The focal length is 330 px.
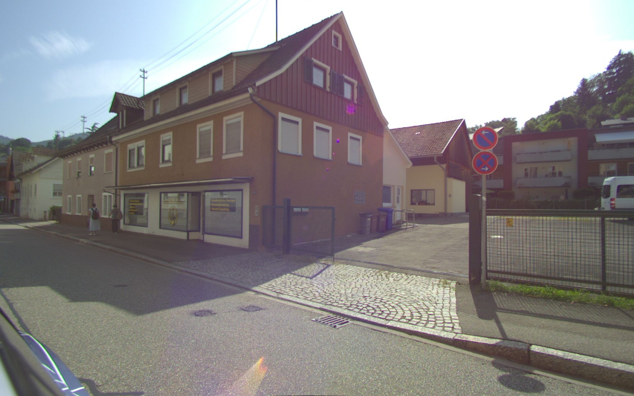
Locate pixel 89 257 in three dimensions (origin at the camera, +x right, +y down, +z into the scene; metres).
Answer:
(-7.37, 1.95, 10.91)

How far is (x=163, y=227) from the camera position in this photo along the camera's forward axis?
1589 centimetres

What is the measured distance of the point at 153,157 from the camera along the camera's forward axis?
53.5 ft

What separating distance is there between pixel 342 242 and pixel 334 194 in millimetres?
2171

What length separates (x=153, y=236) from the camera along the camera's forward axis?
16.1 m

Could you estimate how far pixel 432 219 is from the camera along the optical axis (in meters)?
25.0

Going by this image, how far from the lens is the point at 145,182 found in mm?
16871

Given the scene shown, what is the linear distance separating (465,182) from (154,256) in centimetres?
2738

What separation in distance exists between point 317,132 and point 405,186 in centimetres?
877

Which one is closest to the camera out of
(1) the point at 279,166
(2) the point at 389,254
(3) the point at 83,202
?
(2) the point at 389,254

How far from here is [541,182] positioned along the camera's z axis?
130ft

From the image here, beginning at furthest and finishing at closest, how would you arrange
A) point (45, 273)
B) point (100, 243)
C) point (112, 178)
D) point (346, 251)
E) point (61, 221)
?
1. point (61, 221)
2. point (112, 178)
3. point (100, 243)
4. point (346, 251)
5. point (45, 273)

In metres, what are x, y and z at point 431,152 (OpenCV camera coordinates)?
(8.81, -3.16, 24.40)

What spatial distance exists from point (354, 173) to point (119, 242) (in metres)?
11.1

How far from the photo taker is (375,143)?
16.9m

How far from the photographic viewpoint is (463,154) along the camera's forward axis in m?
29.2

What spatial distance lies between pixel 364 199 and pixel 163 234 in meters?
9.63

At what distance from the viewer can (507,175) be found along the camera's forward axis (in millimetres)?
42582

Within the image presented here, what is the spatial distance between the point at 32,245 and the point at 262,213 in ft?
35.5

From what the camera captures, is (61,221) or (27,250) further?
(61,221)

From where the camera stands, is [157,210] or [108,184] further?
[108,184]

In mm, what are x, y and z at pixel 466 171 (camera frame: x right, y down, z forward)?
(14110, -2291, 30212)

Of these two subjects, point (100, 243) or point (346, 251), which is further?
point (100, 243)
